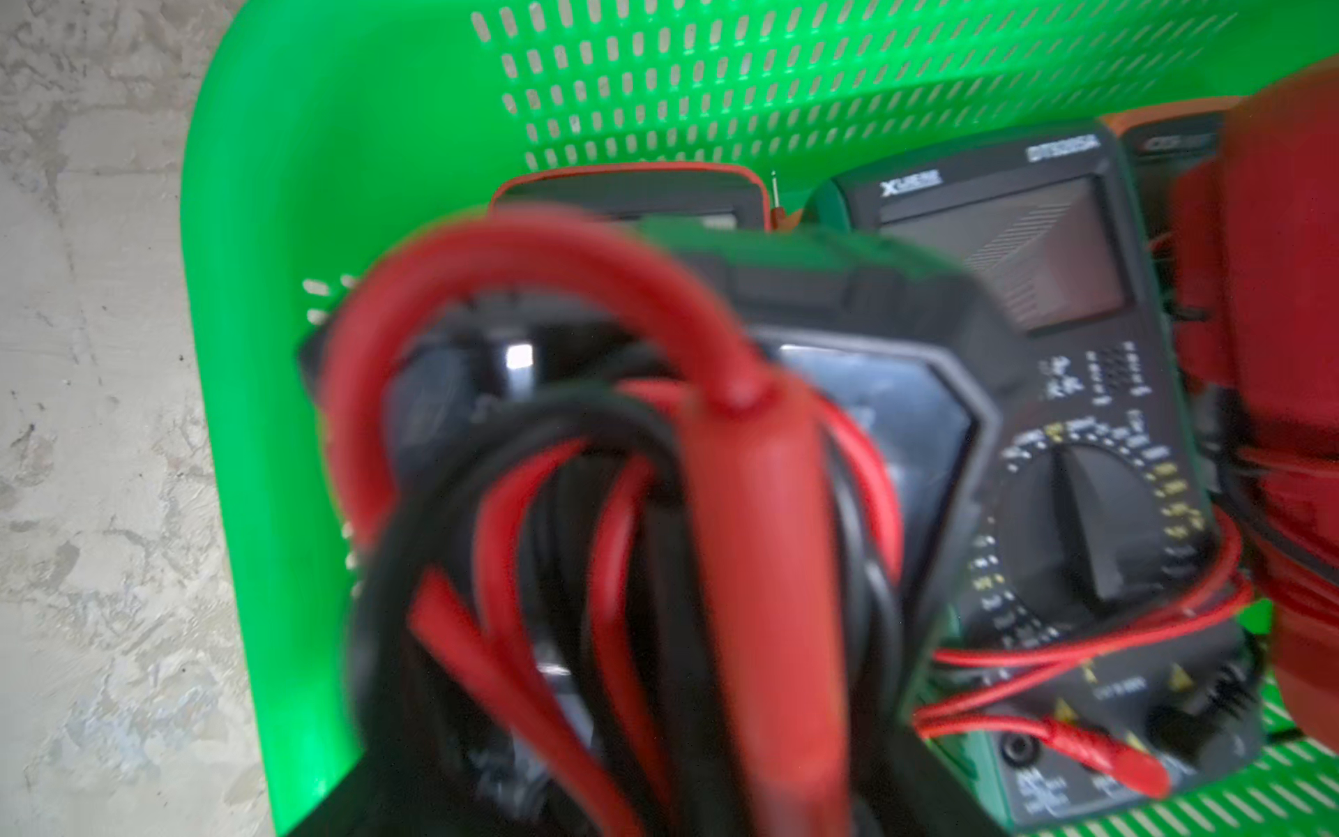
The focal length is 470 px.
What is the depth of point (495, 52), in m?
0.119
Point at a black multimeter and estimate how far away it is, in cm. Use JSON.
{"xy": [1095, 536], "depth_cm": 11.5}
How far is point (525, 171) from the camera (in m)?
0.157
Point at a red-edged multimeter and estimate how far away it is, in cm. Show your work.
Location: (718, 193)
Endpoints: (511, 180), (771, 200)
Apparent span = √((771 − 511)² + (200 − 180)²) = 261 px
True span ≈ 8.2 cm
Depth = focal length × true span / apparent span = 470 × 8.2 / 261 = 14.8 cm
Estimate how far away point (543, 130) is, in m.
0.145
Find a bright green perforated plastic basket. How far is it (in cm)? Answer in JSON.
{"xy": [374, 109], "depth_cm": 11.2}
